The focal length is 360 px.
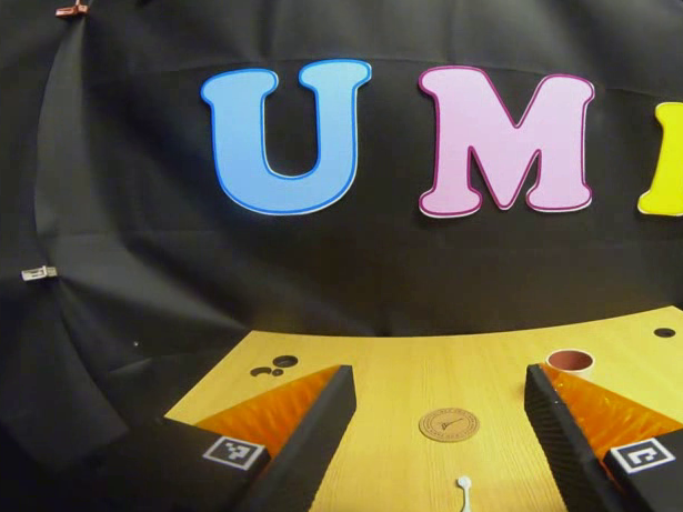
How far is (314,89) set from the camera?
0.588 metres

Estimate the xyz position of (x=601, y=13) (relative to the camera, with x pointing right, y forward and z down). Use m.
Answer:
(0.505, 0.426, -0.580)

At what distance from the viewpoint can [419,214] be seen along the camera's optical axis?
659 millimetres

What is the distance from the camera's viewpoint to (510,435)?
1.304 ft

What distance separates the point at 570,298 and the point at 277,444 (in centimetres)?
77.6

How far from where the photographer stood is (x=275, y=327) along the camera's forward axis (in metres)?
0.805

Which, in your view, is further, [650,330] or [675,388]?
[650,330]

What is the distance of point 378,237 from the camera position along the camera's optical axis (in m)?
0.688

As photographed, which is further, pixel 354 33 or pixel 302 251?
pixel 302 251

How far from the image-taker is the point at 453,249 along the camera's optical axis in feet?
2.214

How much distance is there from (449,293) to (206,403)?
1.764 ft

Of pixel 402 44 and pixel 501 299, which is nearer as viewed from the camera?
pixel 402 44

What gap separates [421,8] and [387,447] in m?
0.842

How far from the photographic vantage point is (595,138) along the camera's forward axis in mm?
537

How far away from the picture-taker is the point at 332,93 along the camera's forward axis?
1.924 feet

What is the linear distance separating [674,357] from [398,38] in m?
0.878

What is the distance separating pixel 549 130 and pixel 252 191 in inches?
23.07

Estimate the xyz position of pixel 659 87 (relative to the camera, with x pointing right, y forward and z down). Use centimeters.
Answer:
(65.2, 44.4, -40.4)

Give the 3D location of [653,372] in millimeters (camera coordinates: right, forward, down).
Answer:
(498, 403, 257)

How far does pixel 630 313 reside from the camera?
0.643 metres

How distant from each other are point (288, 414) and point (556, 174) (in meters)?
0.673
